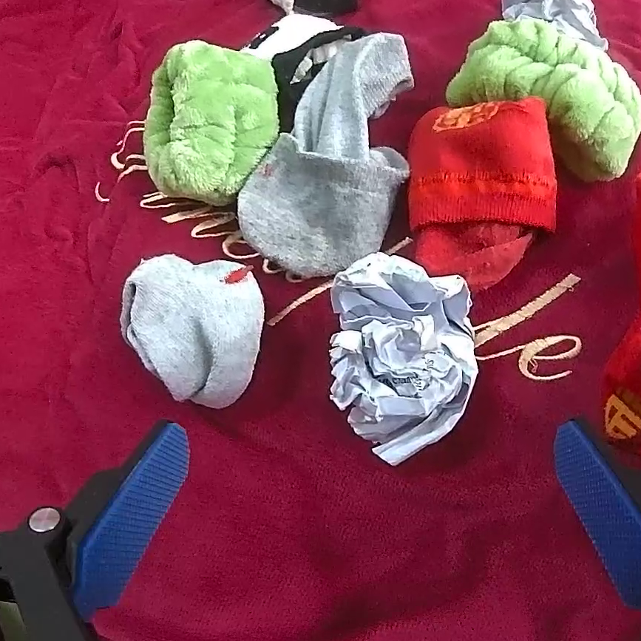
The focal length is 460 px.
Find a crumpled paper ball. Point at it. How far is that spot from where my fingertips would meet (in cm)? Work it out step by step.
Where the fingertips would meet: pixel (367, 416), depth ≈ 13.1 cm
Crumpled paper ball: pixel (403, 355), depth ≈ 14.5 cm
Ahead = object depth - fingertip depth = 14.5 - 13.1 = 1.4 cm
Right of the fingertips ≈ 1.1 cm
Down from the fingertips ≈ -1.7 cm
Distance = sqrt(ahead^2 + right^2 + down^2) = sqrt(1.4^2 + 1.1^2 + (-1.7)^2) = 2.5 cm
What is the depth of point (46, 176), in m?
0.264
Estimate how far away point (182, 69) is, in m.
0.189
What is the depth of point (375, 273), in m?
0.154
